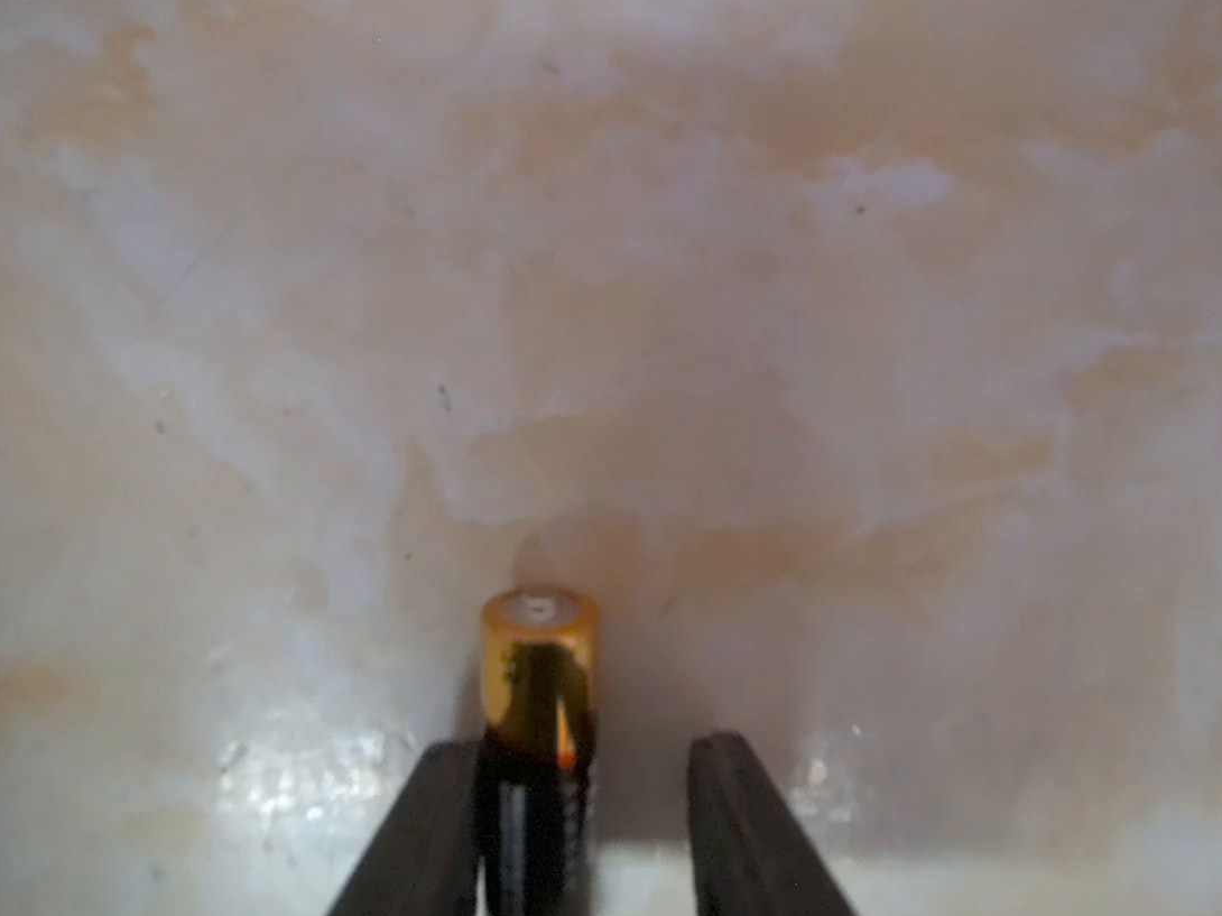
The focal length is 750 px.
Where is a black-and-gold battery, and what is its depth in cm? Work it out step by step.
Position in the image: (536, 621)
Edge pixels: (476, 813), (589, 814)
Size in the image = √((589 − 476)² + (814 − 813)²) = 113 px
Actual size ≈ 1.3 cm
Distance from the camera = focal length × actual size ÷ size in the image = 750 × 1.3 ÷ 113 = 8.6 cm
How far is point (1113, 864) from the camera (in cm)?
10.1
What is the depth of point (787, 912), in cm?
6.9
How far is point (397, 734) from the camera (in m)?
0.100
